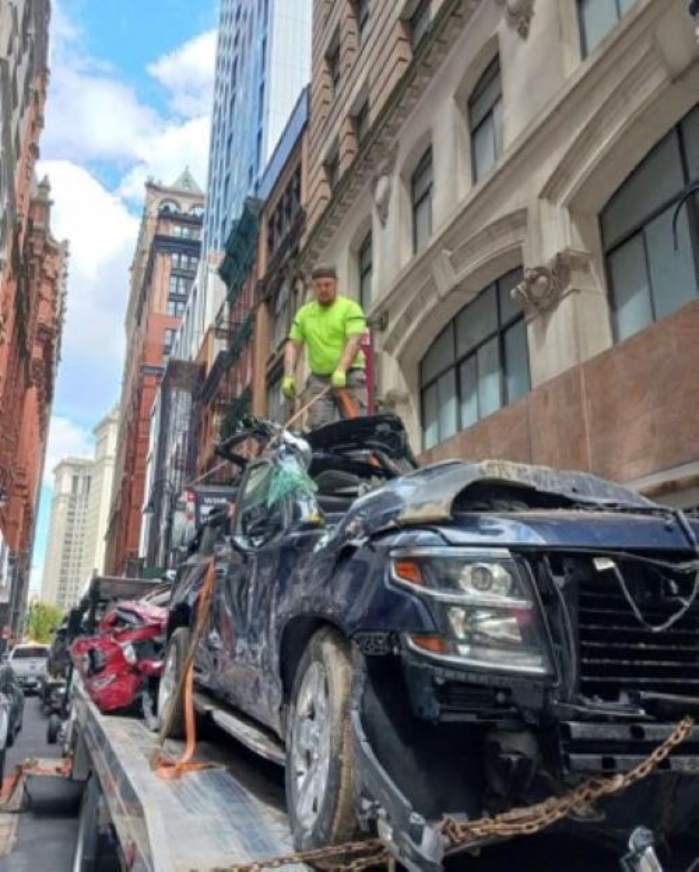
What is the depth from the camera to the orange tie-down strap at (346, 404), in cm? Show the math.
Edges: (342, 387), (352, 417)
True size across the view ~ 30.9 cm
Apparent size = sqrt((352 - 342)**2 + (417 - 387)**2) = 32 px
Focal length ~ 780 px
Distance = focal length * true size / apparent size = 780 * 30.9 / 32 = 753.2 cm
